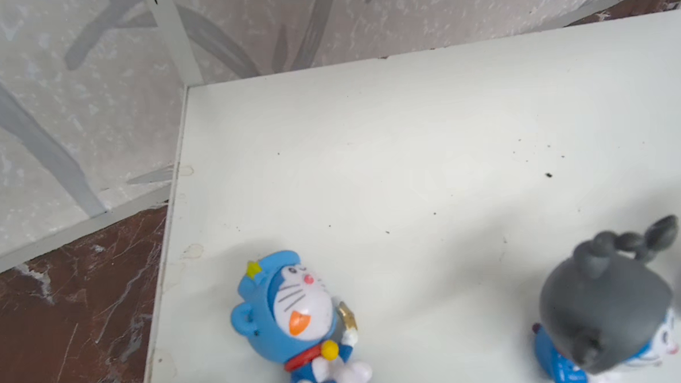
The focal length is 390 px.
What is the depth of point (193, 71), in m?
0.205
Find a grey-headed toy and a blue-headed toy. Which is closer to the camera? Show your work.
Grey-headed toy: at (606, 301), depth: about 8.9 cm
Blue-headed toy: at (288, 318), depth: about 11.0 cm
Comparison: 8.9 < 11.0
Answer: grey-headed toy
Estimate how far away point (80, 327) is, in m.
0.328
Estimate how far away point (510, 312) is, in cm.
13.2
